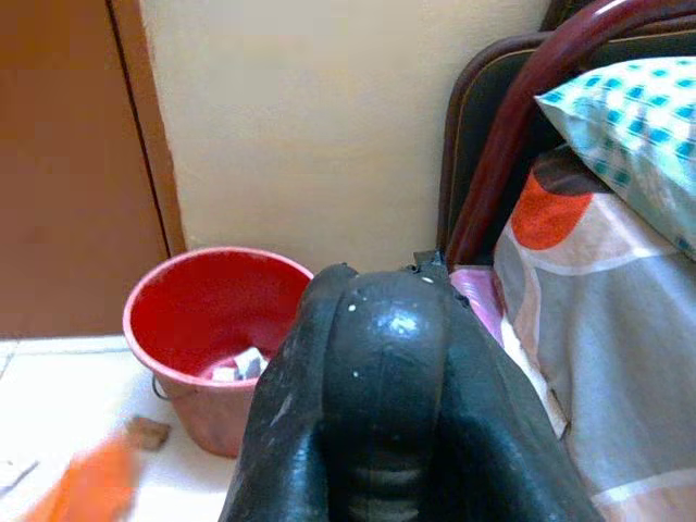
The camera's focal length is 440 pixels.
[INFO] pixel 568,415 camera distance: 47 centimeters
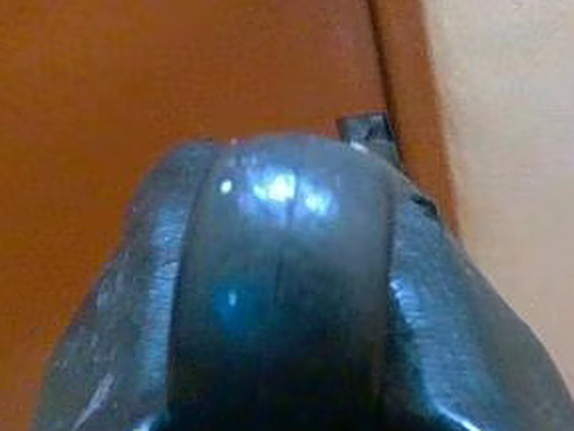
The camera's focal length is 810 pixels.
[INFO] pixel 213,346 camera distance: 6 centimeters
